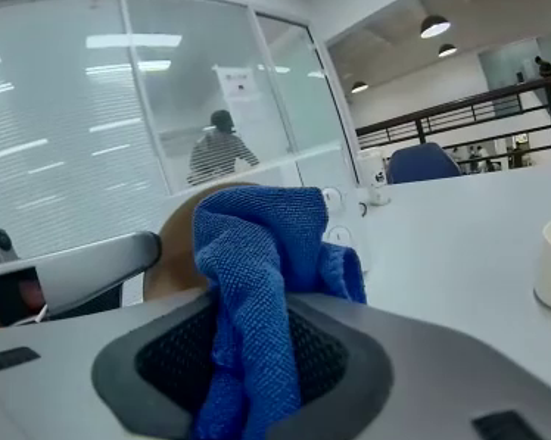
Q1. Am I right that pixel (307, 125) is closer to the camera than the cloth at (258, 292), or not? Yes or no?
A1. No

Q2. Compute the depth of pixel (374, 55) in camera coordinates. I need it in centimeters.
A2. Roughly 314.5 cm

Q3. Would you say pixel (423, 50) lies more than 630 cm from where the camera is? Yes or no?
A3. No

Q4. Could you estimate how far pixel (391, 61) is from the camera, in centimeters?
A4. Roughly 311.3 cm

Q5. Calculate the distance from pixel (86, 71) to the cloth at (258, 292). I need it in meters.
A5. Roughly 1.324 m

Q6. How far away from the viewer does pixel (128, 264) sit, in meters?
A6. Roughly 0.112 m

